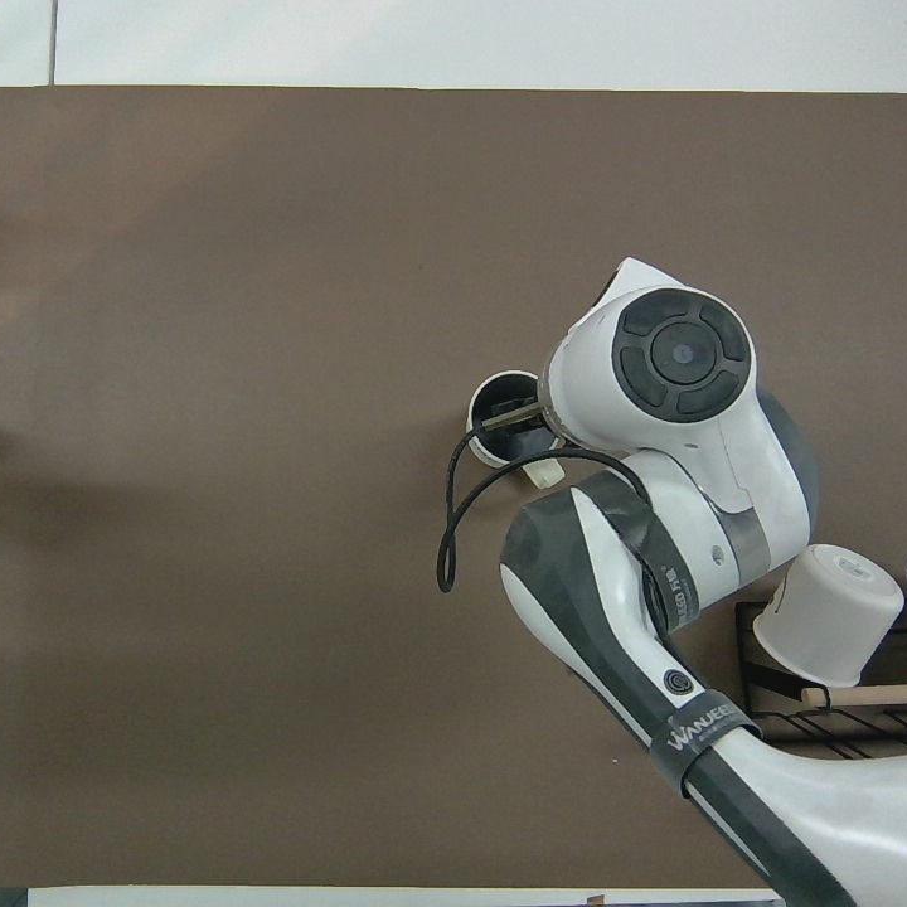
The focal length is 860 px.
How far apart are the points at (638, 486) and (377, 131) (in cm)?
57.2
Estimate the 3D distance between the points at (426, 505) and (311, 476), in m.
0.117
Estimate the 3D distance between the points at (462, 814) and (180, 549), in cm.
37.1
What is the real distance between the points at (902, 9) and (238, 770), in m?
1.037
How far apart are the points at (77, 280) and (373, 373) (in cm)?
31.6
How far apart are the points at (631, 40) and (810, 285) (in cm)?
31.9
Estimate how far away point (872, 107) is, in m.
0.890
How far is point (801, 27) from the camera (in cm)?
91.3
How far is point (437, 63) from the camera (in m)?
0.909
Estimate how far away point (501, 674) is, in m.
0.834
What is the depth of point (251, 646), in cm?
84.0
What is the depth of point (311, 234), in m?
0.880
